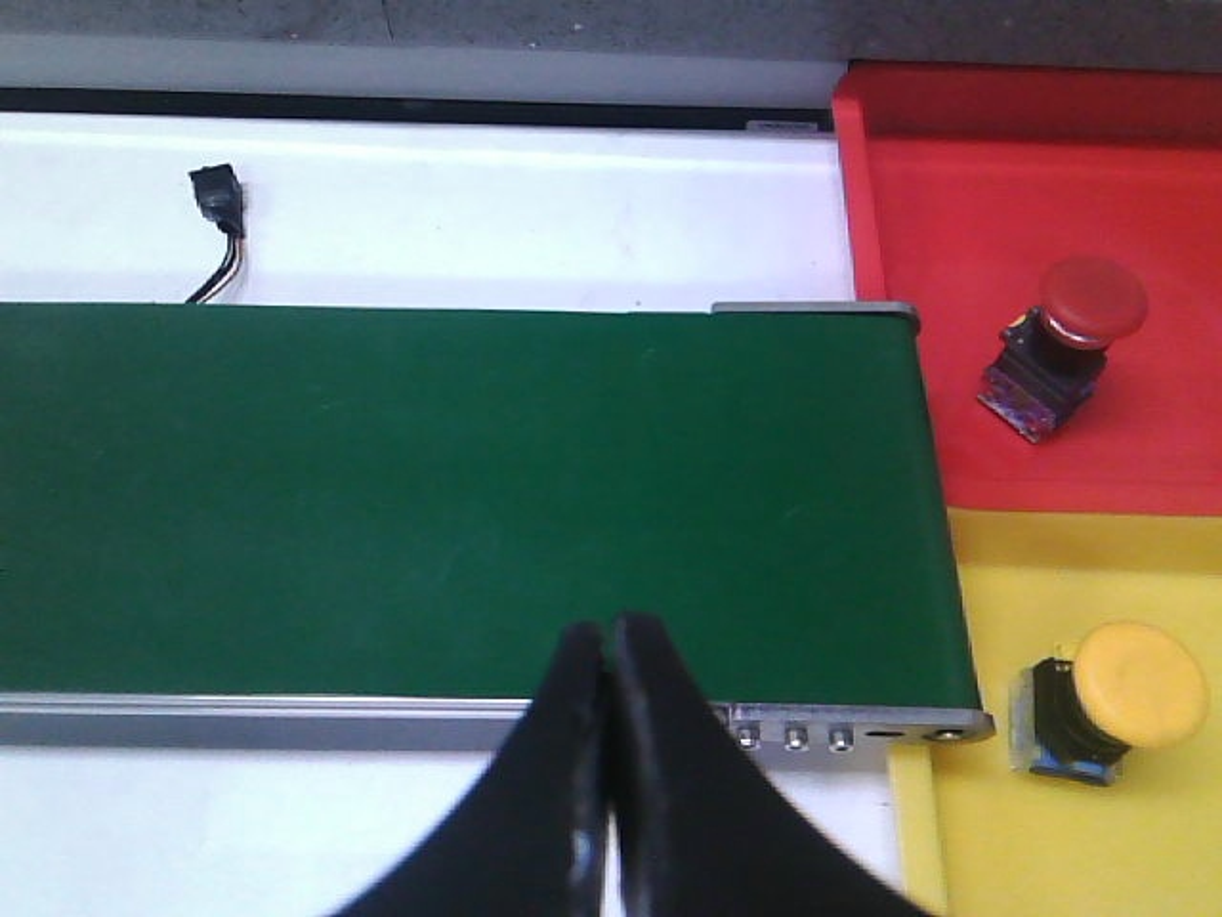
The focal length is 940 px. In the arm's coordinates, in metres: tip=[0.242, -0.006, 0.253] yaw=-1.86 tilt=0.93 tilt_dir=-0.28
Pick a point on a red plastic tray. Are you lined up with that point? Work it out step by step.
Red plastic tray: at (917, 170)
Where the gripper would land, going straight down: (642, 891)
Offset right in the picture ≈ 0.153 m
Offset up in the picture ≈ 0.341 m
Picture right, in the arm's axes = (cos(yaw), sin(yaw)) = (cos(-1.86), sin(-1.86)) = (-0.285, -0.958)
Picture up, in the arm's axes = (-sin(yaw), cos(yaw)) = (0.958, -0.285)
Move = offset right × picture right + offset up × picture up = 0.153 × (-0.285, -0.958) + 0.341 × (0.958, -0.285) = (0.283, -0.244) m
New position = tip + move = (0.242, -0.006) + (0.283, -0.244) = (0.525, -0.250) m
Length of the move = √(0.283² + (-0.244)²) = 0.374 m
Lined up (within 0.02 m)? 0.374 ≥ 0.02, so no
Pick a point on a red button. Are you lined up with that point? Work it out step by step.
Red button: at (1070, 335)
Where the gripper would land, going straight down: (642, 891)
Offset right in the picture ≈ 0.163 m
Offset up in the picture ≈ 0.181 m
Picture right, in the arm's axes = (cos(yaw), sin(yaw)) = (cos(-1.86), sin(-1.86)) = (-0.285, -0.958)
Picture up, in the arm's axes = (-sin(yaw), cos(yaw)) = (0.958, -0.285)
Move = offset right × picture right + offset up × picture up = 0.163 × (-0.285, -0.958) + 0.181 × (0.958, -0.285) = (0.127, -0.208) m
New position = tip + move = (0.242, -0.006) + (0.127, -0.208) = (0.369, -0.214) m
Length of the move = √(0.127² + (-0.208)²) = 0.244 m
Lined up (within 0.02 m)? 0.244 ≥ 0.02, so no
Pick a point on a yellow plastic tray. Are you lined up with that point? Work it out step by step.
Yellow plastic tray: at (957, 839)
Where the gripper would land, going straight down: (642, 891)
Offset right in the picture ≈ 0.108 m
Offset up in the picture ≈ 0.022 m
Picture right, in the arm's axes = (cos(yaw), sin(yaw)) = (cos(-1.86), sin(-1.86)) = (-0.285, -0.958)
Picture up, in the arm's axes = (-sin(yaw), cos(yaw)) = (0.958, -0.285)
Move = offset right × picture right + offset up × picture up = 0.108 × (-0.285, -0.958) + 0.022 × (0.958, -0.285) = (-0.010, -0.110) m
New position = tip + move = (0.242, -0.006) + (-0.010, -0.110) = (0.232, -0.116) m
Length of the move = √((-0.010)² + (-0.110)²) = 0.110 m
Lined up (within 0.02 m)? 0.110 ≥ 0.02, so no
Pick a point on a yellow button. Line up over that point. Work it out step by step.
Yellow button: at (1110, 698)
Where the gripper would land, going straight down: (642, 891)
Offset right in the picture ≈ 0.137 m
Offset up in the picture ≈ 0.047 m
Picture right, in the arm's axes = (cos(yaw), sin(yaw)) = (cos(-1.86), sin(-1.86)) = (-0.285, -0.958)
Picture up, in the arm's axes = (-sin(yaw), cos(yaw)) = (0.958, -0.285)
Move = offset right × picture right + offset up × picture up = 0.137 × (-0.285, -0.958) + 0.047 × (0.958, -0.285) = (0.006, -0.145) m
New position = tip + move = (0.242, -0.006) + (0.006, -0.145) = (0.248, -0.151) m
Length of the move = √(0.006² + (-0.145)²) = 0.145 m
Already lined up (within 0.02 m)? 0.145 ≥ 0.02, so no
